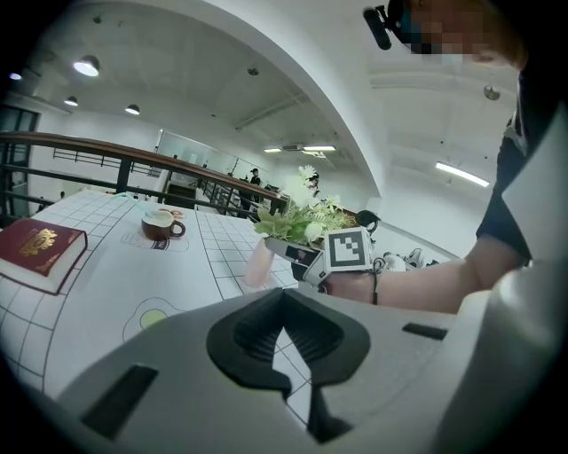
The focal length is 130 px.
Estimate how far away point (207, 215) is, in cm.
66.4
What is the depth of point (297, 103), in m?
2.487
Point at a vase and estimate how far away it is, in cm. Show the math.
Position in the image: (259, 265)
Edge pixels: (249, 261), (271, 266)
Size in the image = sqrt((271 - 249)**2 + (266 - 261)**2) = 23 px
Actual size ~ 5.6 cm
Distance = focal length * actual size / size in the image = 130 * 5.6 / 23 = 31.7 cm
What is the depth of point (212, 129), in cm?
399.1
